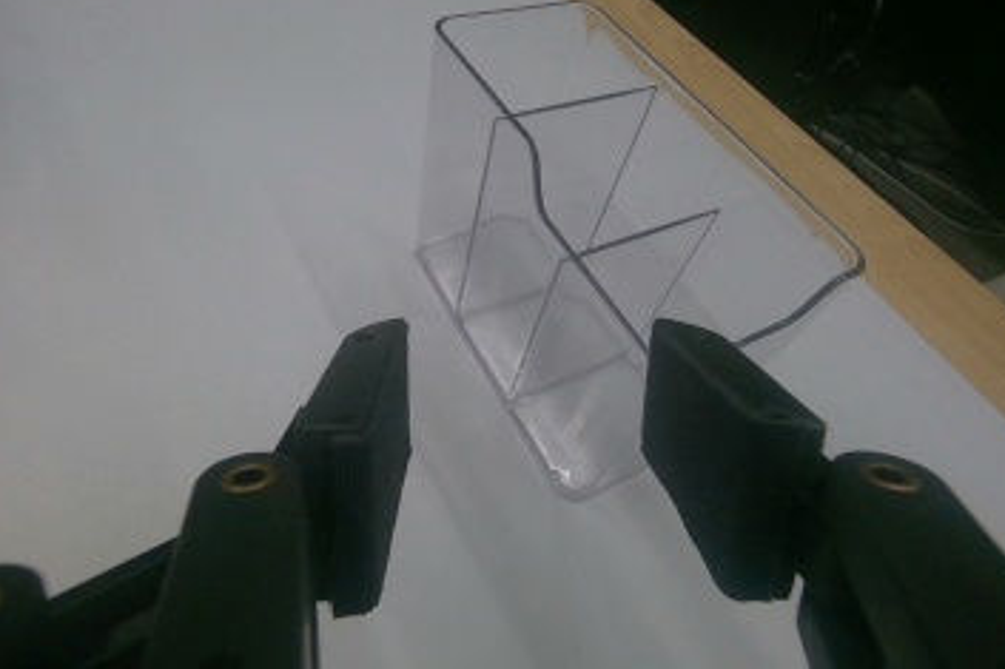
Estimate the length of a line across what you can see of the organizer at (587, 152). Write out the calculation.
True span ≈ 11.7 cm
Edge pixels: (459, 330), (696, 100)
Span in pixels = √((696 − 459)² + (330 − 100)²) = 330 px
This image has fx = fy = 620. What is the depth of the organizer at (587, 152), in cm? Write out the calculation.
Distance from the camera = focal length × true span ÷ span in pixels = 620 × 11.7 ÷ 330 = 22.0 cm
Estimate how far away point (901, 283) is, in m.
0.33
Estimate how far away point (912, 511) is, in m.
0.06
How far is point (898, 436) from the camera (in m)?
0.25
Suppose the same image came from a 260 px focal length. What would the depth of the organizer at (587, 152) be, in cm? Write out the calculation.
Distance from the camera = focal length × true span ÷ span in pixels = 260 × 11.7 ÷ 330 = 9.2 cm
